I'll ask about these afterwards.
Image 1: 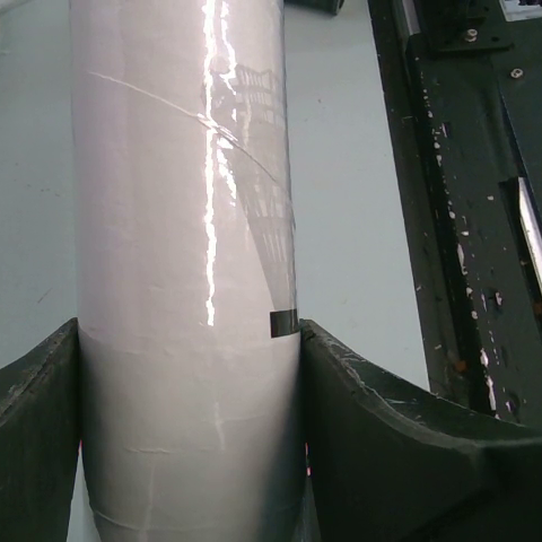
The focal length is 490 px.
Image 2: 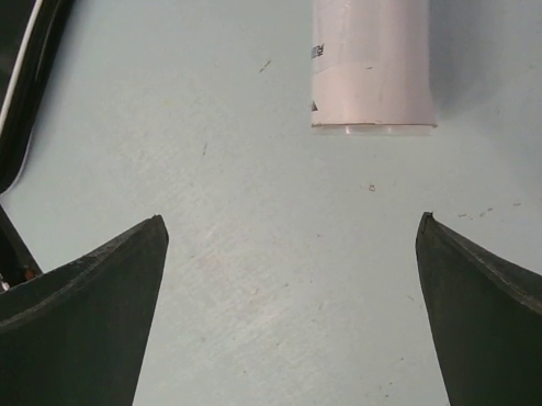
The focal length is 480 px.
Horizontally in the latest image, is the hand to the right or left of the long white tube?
left
